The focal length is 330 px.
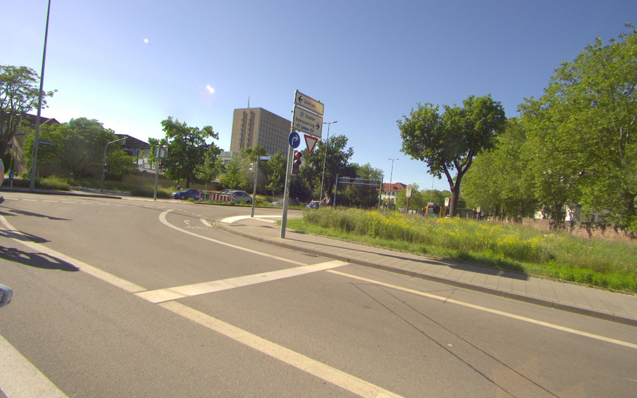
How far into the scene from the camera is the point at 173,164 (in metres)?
50.5

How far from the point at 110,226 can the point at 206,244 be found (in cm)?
374

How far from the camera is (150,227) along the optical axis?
1175 cm

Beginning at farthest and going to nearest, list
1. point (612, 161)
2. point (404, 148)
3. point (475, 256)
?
point (612, 161) → point (404, 148) → point (475, 256)

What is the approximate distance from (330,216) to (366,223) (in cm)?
177

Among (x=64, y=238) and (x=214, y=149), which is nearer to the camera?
(x=64, y=238)

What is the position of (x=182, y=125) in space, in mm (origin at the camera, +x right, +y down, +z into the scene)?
(-21602, -12452, 51463)

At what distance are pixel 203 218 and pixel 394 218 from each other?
9587 mm

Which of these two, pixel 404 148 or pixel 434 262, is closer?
pixel 434 262

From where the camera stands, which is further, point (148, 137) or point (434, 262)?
point (148, 137)

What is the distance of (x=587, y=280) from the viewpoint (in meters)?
9.21

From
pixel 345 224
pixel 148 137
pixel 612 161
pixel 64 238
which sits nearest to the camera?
pixel 64 238

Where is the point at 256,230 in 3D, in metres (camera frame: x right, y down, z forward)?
(-2.65, 0.92, 13.70)

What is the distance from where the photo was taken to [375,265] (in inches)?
365

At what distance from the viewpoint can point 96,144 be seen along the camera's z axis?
38143mm

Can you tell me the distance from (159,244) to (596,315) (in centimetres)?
1021

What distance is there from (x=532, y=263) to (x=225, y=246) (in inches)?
399

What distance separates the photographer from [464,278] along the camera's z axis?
8609 millimetres

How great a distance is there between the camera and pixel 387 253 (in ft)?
37.2

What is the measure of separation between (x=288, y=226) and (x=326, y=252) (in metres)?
5.57

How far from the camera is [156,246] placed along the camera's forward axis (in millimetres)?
8236

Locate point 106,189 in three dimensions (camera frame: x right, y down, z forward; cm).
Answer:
(-2720, -230, 4164)

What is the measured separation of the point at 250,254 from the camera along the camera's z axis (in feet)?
29.1
